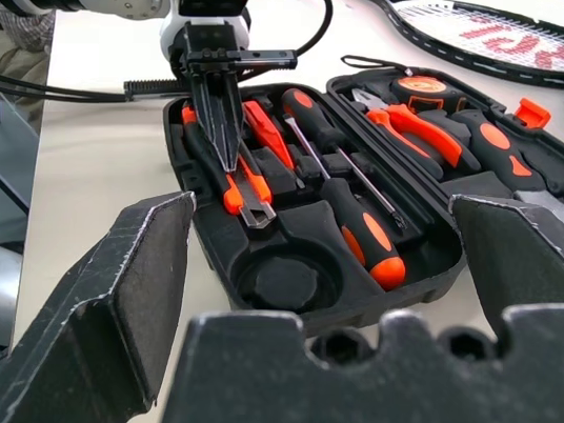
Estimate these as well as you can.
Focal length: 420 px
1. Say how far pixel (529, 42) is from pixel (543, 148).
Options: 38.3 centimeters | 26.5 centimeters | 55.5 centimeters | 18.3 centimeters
38.3 centimeters
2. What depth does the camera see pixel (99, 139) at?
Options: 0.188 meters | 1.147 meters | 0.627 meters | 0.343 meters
0.343 meters
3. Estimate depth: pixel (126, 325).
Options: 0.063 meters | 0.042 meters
0.063 meters
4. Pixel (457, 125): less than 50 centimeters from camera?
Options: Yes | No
Yes
